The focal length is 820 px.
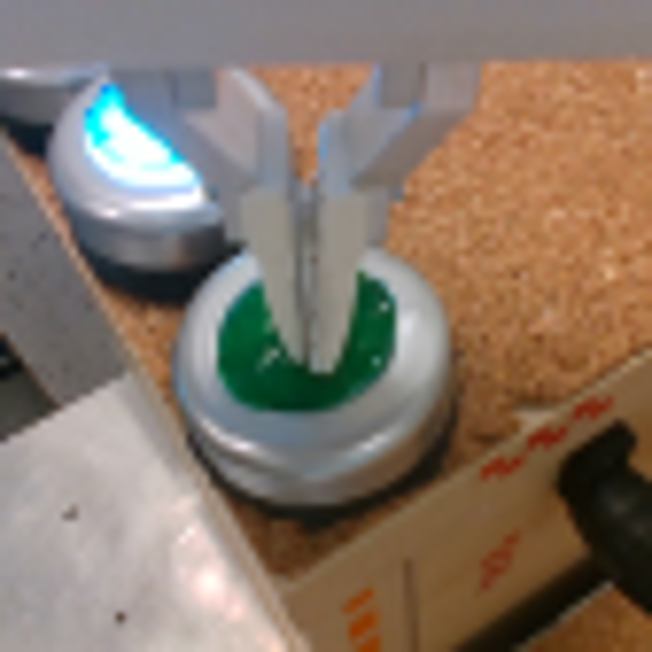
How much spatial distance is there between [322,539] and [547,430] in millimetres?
69

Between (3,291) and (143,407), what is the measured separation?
2.148 ft

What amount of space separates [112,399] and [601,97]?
0.552m

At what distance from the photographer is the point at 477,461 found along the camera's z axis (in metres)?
0.211

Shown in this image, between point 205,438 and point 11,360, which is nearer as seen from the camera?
point 205,438

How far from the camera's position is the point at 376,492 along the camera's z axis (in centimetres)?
19.6

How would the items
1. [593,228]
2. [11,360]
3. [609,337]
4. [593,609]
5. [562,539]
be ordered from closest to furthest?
[609,337] < [593,228] < [562,539] < [593,609] < [11,360]

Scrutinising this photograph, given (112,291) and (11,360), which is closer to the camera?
(112,291)

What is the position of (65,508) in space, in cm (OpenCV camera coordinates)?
(-21.9, 14.9, 67.4)

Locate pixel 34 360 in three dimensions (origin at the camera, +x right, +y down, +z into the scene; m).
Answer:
(-0.512, 0.058, 1.408)

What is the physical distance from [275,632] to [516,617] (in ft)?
0.797

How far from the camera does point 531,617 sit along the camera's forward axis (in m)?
0.442

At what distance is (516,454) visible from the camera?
224 millimetres

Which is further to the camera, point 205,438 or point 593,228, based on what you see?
point 593,228

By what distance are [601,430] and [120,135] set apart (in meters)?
0.168

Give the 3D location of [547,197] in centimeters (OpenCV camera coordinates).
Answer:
(6.6, -4.0, 25.4)

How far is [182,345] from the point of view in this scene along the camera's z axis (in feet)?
0.641

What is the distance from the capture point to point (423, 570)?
262 mm

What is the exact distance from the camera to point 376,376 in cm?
18.2

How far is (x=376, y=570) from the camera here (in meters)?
0.231

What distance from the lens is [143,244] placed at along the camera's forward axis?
22.3cm

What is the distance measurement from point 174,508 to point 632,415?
0.475m

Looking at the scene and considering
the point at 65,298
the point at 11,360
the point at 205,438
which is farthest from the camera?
the point at 11,360
